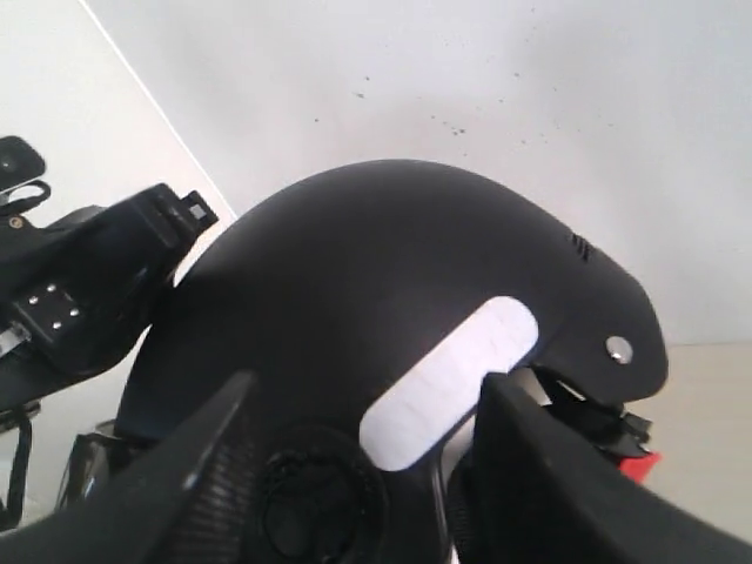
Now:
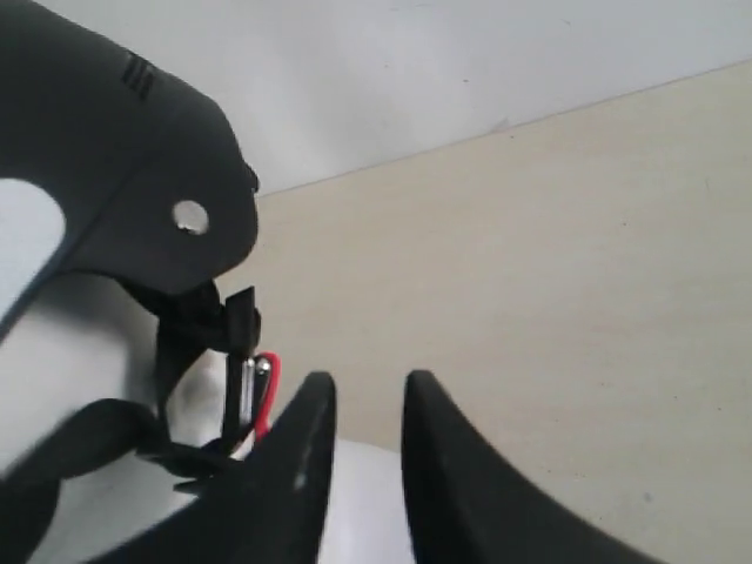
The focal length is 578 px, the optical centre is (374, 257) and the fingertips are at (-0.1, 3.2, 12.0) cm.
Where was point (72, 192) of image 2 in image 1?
[543, 312]
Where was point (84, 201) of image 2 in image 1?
[549, 320]
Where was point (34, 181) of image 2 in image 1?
[521, 300]
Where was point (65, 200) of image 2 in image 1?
[538, 317]
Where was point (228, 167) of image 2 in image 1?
[646, 320]
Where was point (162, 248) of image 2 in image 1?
[596, 367]
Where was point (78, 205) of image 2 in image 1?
[546, 321]
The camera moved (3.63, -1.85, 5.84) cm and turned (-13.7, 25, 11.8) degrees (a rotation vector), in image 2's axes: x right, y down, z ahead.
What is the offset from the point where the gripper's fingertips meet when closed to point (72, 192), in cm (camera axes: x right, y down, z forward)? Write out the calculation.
Same point in image 1: (543, 312)
Lens distortion: small
Without the rotation = (543, 312) rotated by (13.7, -25, -11.8) degrees = (280, 163)
Parallax in x = 280 - 72 = 208 px
Pixels from centre = 280 - 374 = -94 px
Depth = (focal length · move right - pixels from centre · move ahead) / parallax = (578 · 3.63 - (-94) · 5.84) / 208 = (2098.14 - (-548.96)) / 208 = 2647.1 / 208 = 12.7 cm
Right of the camera = (x - centre x) · depth / focal length = (72 - 374) · 12.7 / 578 = -6.6 cm
Down from the camera = (y - centre y) · depth / focal length = (192 - 257) · 12.7 / 578 = -1.4 cm
From the fingertips = (right, down, depth) - fingertips = (-6.6, -1.4, 12.7) - (-0.1, 3.2, 12.0) = (-6.5, -4.6, 0.7) cm
Is that point where the fingertips would close? no
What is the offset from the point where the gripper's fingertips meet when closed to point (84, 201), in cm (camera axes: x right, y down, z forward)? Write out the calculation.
Same point in image 1: (549, 320)
Lens distortion: small
Without the rotation = (549, 320) rotated by (13.7, -25, -11.8) degrees = (287, 170)
Parallax in x = 287 - 84 = 203 px
Pixels from centre = 287 - 374 = -87 px
Depth = (focal length · move right - pixels from centre · move ahead) / parallax = (578 · 3.63 - (-87) · 5.84) / 203 = (2098.14 - (-508.08)) / 203 = 2606.22 / 203 = 12.8 cm
Right of the camera = (x - centre x) · depth / focal length = (84 - 374) · 12.8 / 578 = -6.4 cm
Down from the camera = (y - centre y) · depth / focal length = (201 - 257) · 12.8 / 578 = -1.2 cm
From the fingertips = (right, down, depth) - fingertips = (-6.4, -1.2, 12.8) - (-0.1, 3.2, 12.0) = (-6.3, -4.4, 0.8) cm
Is that point where the fingertips would close? no
